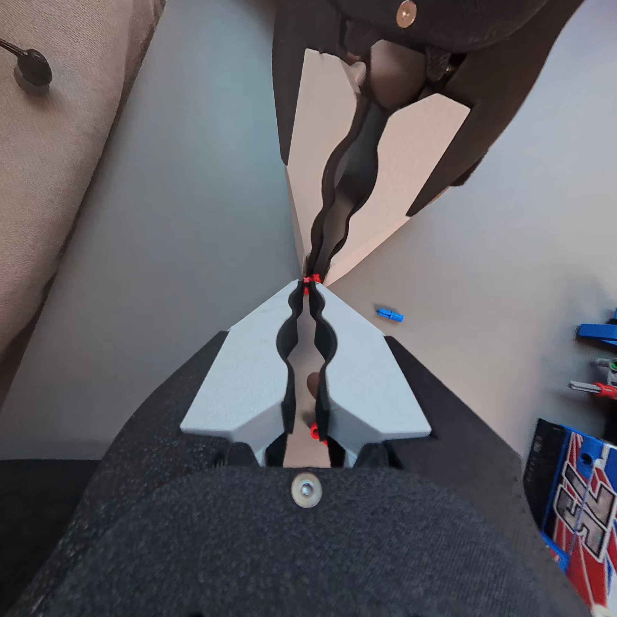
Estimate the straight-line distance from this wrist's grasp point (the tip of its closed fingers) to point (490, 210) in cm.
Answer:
12.8

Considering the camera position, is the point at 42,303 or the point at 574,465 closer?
the point at 574,465

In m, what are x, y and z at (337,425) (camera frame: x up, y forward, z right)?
(-0.032, 0.072, 0.008)

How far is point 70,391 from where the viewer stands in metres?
0.167

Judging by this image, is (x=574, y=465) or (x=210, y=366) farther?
(x=574, y=465)

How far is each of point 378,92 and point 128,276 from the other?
6.90 inches

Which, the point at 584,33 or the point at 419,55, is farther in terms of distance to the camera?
the point at 584,33

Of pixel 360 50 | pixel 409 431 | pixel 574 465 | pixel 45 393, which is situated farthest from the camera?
pixel 45 393

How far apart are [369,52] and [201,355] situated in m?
0.136

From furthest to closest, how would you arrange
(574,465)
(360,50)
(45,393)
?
1. (45,393)
2. (574,465)
3. (360,50)

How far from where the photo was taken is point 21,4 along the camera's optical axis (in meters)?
0.117

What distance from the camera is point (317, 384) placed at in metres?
0.165

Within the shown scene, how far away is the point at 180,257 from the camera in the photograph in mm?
169

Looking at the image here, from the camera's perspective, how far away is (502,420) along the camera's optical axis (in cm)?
16.3

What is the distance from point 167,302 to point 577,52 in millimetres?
313

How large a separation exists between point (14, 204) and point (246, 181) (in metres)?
0.121

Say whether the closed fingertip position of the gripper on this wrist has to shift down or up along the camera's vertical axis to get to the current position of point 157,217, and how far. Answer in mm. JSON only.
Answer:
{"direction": "up", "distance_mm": 45}

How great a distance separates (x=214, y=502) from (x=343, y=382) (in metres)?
0.042

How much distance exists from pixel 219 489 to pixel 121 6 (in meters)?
0.251

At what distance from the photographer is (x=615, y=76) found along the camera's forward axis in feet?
0.551

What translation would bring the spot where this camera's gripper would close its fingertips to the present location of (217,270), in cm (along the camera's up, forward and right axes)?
(1.1, 1.6, -5.9)

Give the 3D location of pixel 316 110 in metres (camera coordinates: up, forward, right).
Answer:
(0.081, 0.105, 0.003)

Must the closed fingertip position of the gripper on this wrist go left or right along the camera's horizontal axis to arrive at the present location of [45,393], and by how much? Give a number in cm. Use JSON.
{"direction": "left", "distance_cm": 17.0}

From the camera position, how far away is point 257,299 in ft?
0.551

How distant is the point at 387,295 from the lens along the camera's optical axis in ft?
0.548

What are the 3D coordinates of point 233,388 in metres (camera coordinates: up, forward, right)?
(-0.023, 0.074, -0.022)

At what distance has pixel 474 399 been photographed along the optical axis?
0.164 m
